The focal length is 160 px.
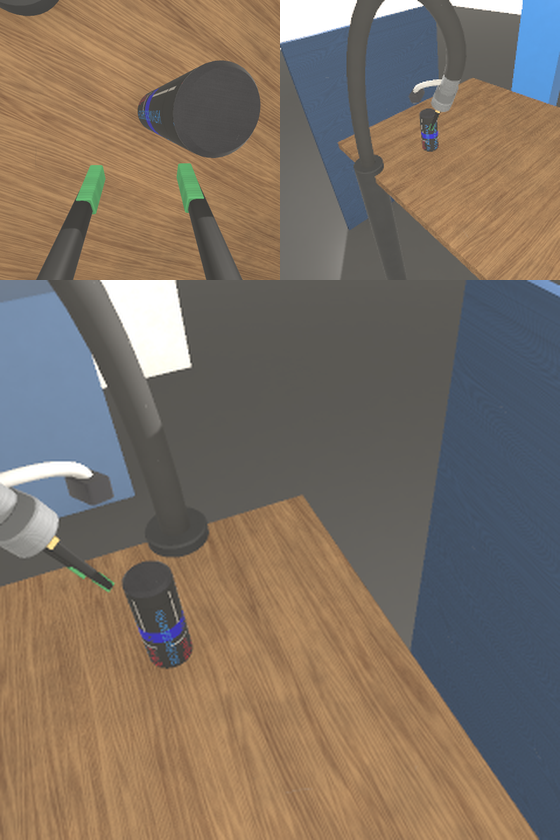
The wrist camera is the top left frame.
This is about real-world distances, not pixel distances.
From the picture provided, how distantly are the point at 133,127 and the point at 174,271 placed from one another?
0.258m

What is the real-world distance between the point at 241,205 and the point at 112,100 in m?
0.275

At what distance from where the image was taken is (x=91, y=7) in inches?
7.01

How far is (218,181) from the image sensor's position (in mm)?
249

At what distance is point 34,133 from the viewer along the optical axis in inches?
7.56

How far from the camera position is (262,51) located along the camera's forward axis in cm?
22.1

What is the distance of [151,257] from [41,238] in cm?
16.9

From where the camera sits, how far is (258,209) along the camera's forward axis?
0.896 ft

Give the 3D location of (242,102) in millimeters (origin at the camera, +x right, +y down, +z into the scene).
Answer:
(55, -20, 82)

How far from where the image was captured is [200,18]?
0.199m

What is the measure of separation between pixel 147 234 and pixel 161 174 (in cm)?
10.0

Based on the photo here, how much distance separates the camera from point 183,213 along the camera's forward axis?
0.249 meters

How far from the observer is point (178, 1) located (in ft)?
0.628

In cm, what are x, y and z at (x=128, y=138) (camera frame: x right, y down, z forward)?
(-1.6, -0.2, 21.2)

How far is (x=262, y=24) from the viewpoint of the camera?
8.43 inches

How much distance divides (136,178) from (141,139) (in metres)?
0.058

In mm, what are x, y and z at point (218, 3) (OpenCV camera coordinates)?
(101, -176, 200)
